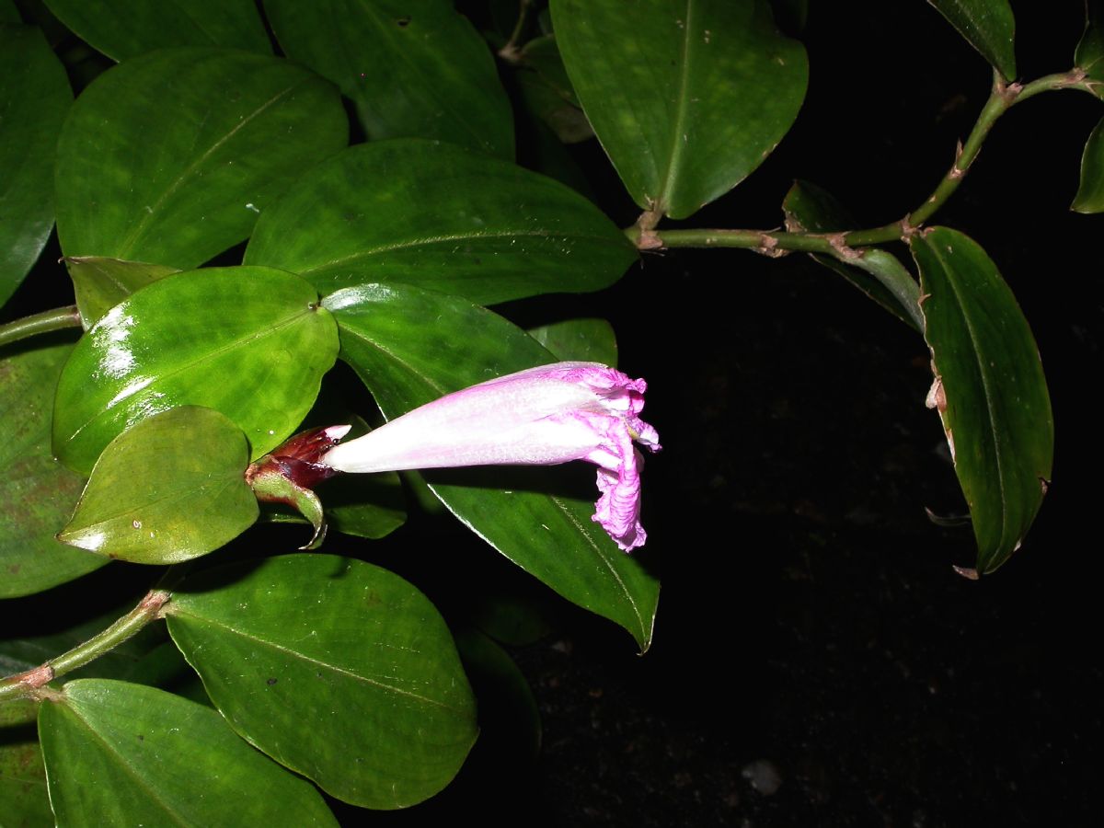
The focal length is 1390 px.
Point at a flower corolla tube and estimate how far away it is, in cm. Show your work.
Pixel: (526, 435)
Edges: (331, 448), (656, 438)
Size in the image = √((656 − 331)² + (448 − 438)²) = 325 px
Actual size ≈ 5.4 cm
Distance = focal length × actual size / size in the image = 1390 × 5.4 / 325 = 23.1 cm
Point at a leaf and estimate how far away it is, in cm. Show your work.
Pixel: (437, 225)
Edges: (265, 212), (629, 242)
Size in the image = √((629 − 265)² + (242 − 212)²) = 365 px
Actual size ≈ 7.0 cm
Distance = focal length × actual size / size in the image = 1390 × 7.0 / 365 = 26.7 cm
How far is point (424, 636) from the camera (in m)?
0.262
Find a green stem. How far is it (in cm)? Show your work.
Pixel: (893, 227)
Edges: (641, 247), (1092, 92)
Size in the image = √((1092 − 641)² + (247 − 92)²) = 477 px
Actual size ≈ 9.9 cm
Distance = focal length × actual size / size in the image = 1390 × 9.9 / 477 = 28.8 cm
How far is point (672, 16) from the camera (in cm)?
30.6
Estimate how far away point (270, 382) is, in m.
0.235
